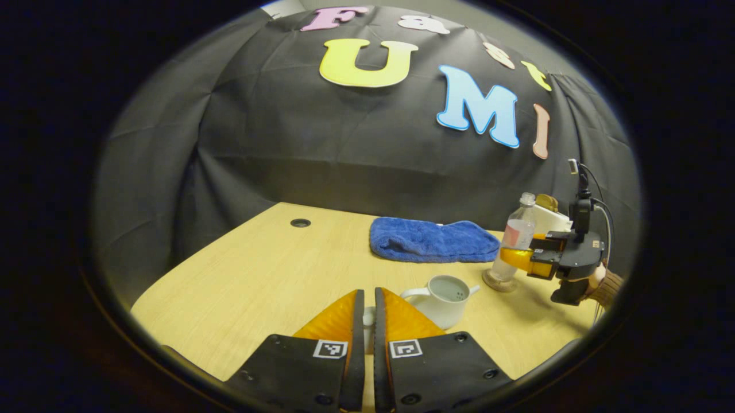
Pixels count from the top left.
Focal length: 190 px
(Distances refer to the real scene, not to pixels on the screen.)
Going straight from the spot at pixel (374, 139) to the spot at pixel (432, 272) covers 46 cm.
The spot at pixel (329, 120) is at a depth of 51 cm.
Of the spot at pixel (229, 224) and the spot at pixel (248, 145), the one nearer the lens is the spot at pixel (248, 145).
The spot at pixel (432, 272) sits 35 cm from the camera.
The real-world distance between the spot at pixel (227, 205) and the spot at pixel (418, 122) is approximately 77 cm.
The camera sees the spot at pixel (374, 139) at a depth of 54 cm.
